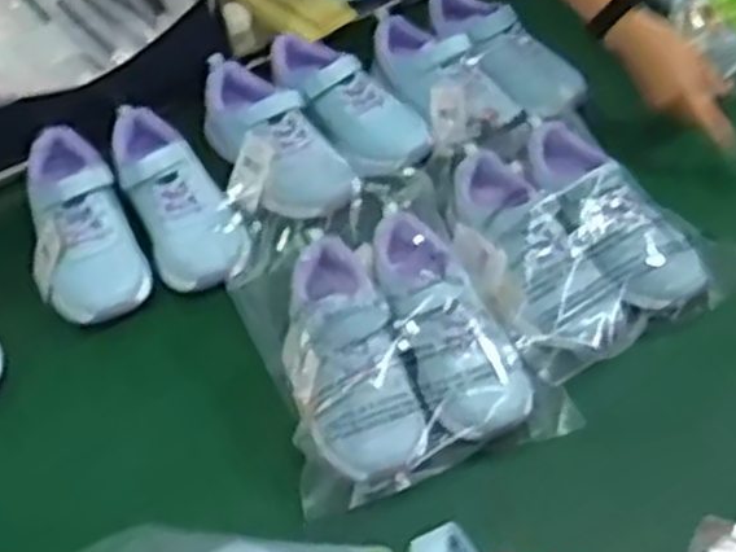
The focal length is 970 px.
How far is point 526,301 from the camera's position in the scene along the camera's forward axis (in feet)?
2.866

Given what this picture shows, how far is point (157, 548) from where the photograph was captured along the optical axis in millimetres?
533

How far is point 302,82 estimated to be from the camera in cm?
106.8

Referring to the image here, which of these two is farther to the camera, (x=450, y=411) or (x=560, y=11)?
(x=560, y=11)

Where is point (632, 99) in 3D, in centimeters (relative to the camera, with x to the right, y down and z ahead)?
(30.0, -20.1, 106.0)

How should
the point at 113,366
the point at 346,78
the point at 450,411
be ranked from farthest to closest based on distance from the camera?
the point at 346,78 → the point at 113,366 → the point at 450,411

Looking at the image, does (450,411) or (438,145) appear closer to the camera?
(450,411)

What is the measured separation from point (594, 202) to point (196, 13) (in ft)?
1.625

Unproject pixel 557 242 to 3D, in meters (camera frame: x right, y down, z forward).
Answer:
(0.180, -0.032, 0.900)

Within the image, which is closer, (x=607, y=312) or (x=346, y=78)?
(x=607, y=312)

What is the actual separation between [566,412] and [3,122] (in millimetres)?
670

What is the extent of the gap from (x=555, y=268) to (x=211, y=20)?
490 mm

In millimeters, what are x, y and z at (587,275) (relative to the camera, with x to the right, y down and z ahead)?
(205, -2, 886)

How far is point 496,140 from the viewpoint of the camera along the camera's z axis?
40.06 inches

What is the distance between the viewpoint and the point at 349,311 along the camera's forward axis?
84.2 cm

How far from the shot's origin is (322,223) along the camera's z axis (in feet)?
3.025

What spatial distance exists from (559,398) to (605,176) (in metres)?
0.217

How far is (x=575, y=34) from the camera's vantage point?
1.079 m

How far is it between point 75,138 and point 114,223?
0.135m

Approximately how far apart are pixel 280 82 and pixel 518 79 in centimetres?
27.0

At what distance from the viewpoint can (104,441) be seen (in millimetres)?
885

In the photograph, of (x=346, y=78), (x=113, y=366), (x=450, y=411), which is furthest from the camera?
(x=346, y=78)

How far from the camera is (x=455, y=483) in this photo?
878 millimetres
